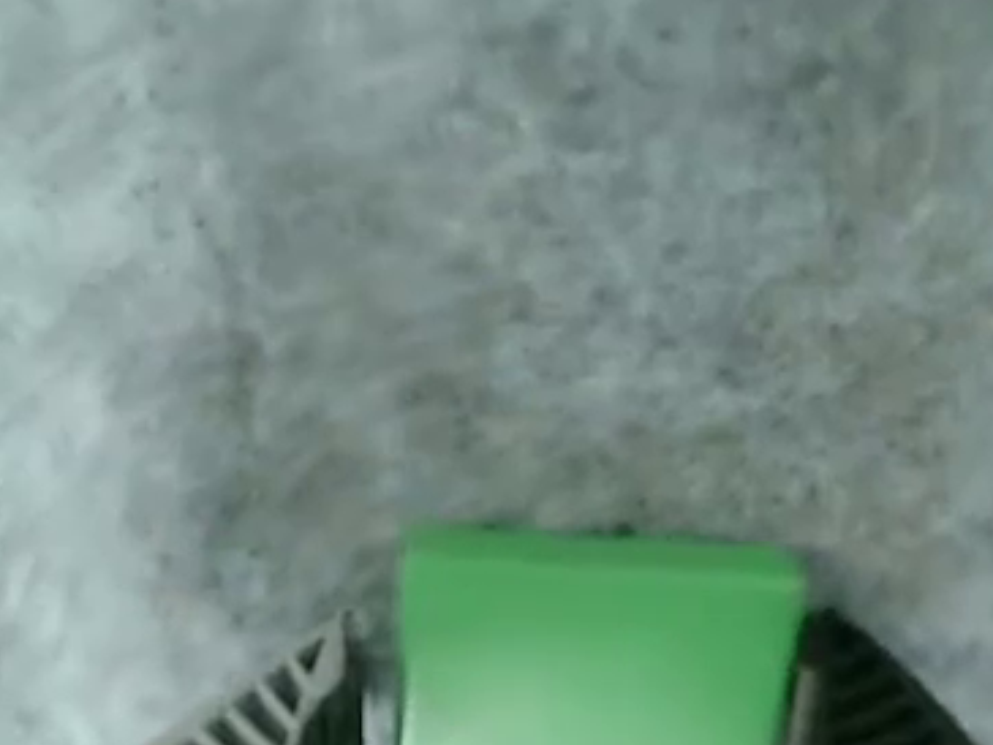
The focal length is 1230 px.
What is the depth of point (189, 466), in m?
0.114
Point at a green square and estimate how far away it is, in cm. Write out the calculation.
Position in the image: (591, 681)
Endpoints: (404, 706), (782, 719)
Size in pixels = √((782 − 404)² + (719 − 706)²) = 378 px
Real size ≈ 3.5 cm
Distance from the camera = focal length × real size ÷ size in pixels = 1230 × 3.5 ÷ 378 = 11.4 cm
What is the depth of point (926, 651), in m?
0.120
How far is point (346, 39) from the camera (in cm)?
9.9
